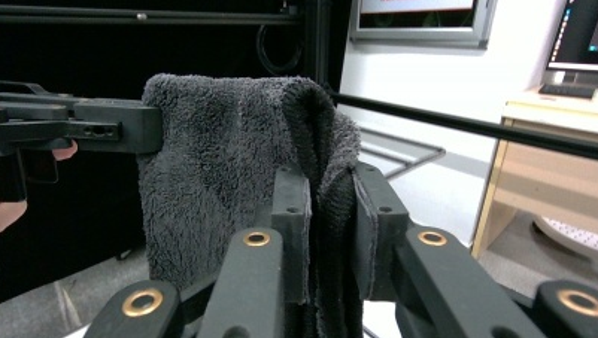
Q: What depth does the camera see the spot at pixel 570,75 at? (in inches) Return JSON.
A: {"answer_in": 53.7}
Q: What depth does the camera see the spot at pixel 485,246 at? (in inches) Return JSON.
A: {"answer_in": 58.9}
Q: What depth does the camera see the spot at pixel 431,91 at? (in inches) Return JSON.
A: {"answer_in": 53.5}
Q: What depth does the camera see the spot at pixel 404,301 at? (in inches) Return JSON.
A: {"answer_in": 2.8}
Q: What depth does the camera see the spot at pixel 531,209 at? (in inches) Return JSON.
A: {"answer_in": 49.3}
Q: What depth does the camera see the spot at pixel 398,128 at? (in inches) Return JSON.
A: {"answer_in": 60.5}
